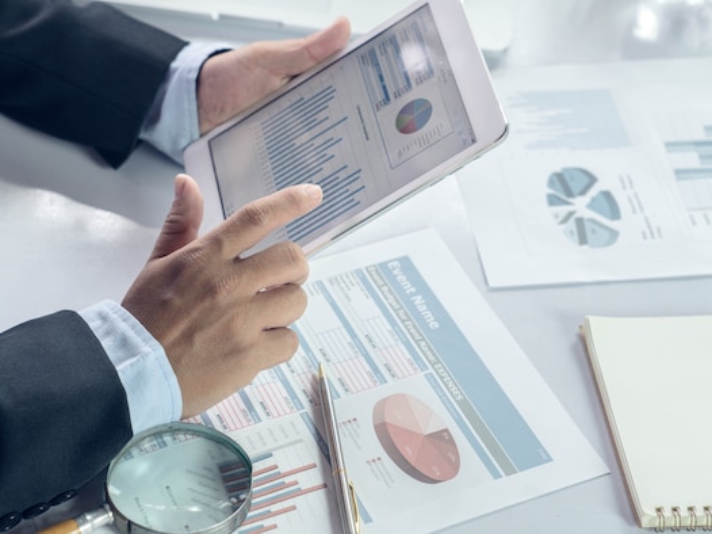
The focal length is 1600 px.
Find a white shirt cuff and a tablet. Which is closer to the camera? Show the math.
White shirt cuff: at (137, 365), depth ≈ 88.5 cm
Tablet: at (360, 126), depth ≈ 98.0 cm
Comparison: 88.5 < 98.0
Closer to the camera: white shirt cuff
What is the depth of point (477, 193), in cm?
110.0
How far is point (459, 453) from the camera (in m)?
0.92
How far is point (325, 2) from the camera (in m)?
1.22
